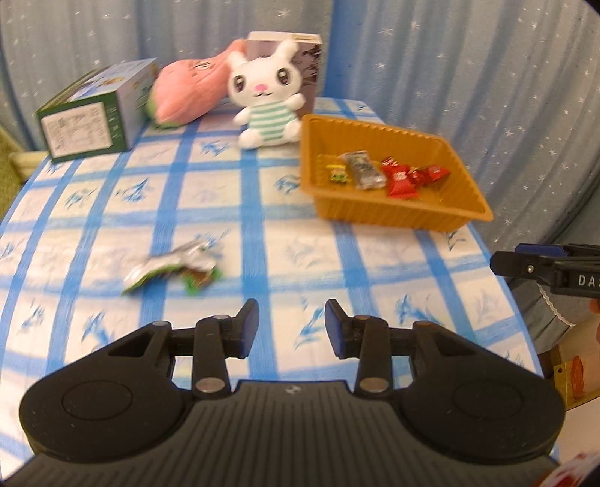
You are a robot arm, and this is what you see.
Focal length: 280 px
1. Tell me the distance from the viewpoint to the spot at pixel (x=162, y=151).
45.1 centimeters
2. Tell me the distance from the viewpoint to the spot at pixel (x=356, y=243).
35.6 centimeters
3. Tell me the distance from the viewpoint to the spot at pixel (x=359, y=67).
64.3 centimeters
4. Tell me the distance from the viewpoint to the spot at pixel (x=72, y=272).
27.8 centimeters
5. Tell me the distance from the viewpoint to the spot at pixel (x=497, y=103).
62.0 centimeters
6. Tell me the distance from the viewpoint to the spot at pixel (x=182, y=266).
28.5 centimeters
